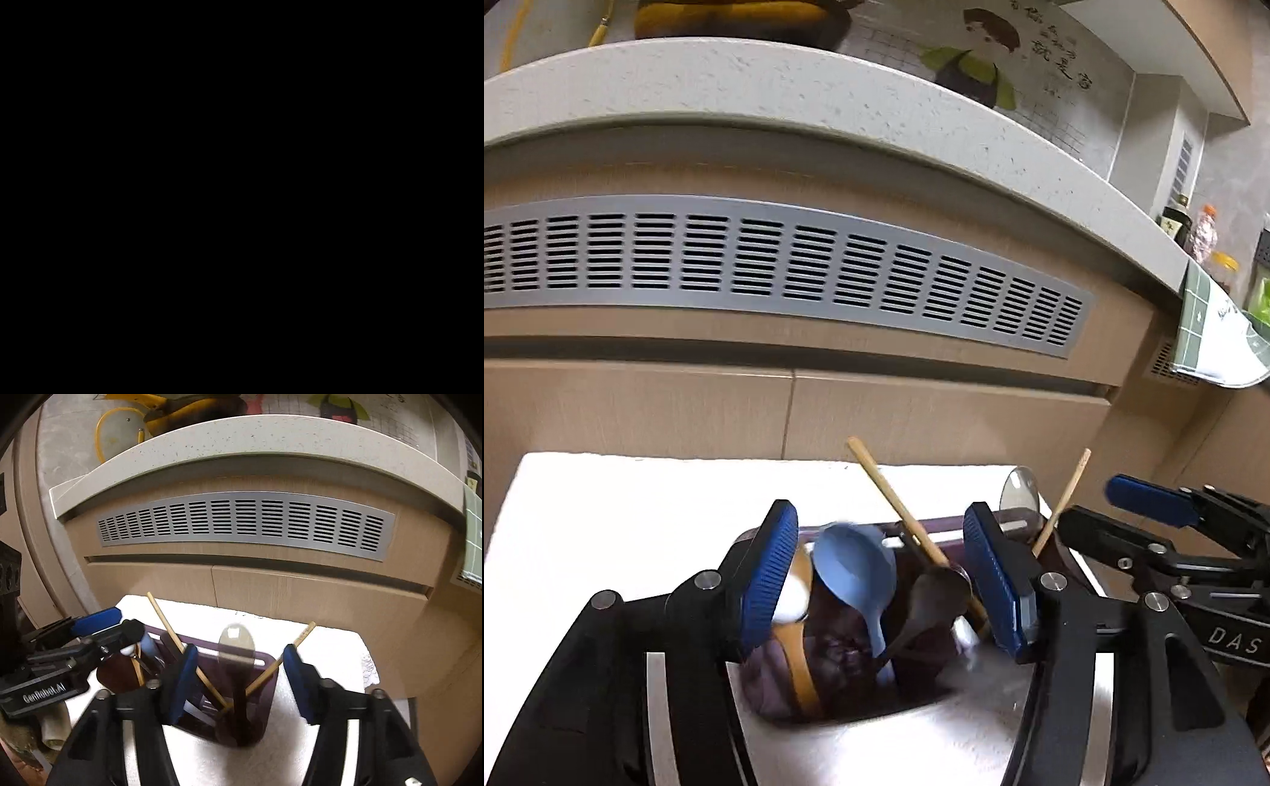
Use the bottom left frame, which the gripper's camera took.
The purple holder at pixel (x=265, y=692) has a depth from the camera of 143 mm.
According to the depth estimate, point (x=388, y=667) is 363 mm from the camera.
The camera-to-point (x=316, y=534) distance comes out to 236 mm.
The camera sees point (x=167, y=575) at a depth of 365 mm.
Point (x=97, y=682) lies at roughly 239 mm from the camera.
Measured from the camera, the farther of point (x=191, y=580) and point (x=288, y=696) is point (x=191, y=580).
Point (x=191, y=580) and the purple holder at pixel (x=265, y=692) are 272 mm apart.
